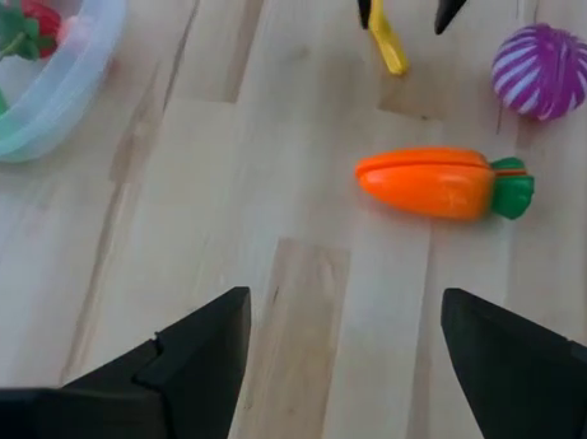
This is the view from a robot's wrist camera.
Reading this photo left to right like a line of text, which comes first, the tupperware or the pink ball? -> The tupperware
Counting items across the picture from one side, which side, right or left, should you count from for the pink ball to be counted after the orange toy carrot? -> Left
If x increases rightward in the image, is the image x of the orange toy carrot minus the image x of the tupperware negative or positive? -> Positive
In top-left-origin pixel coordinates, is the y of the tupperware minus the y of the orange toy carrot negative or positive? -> Negative
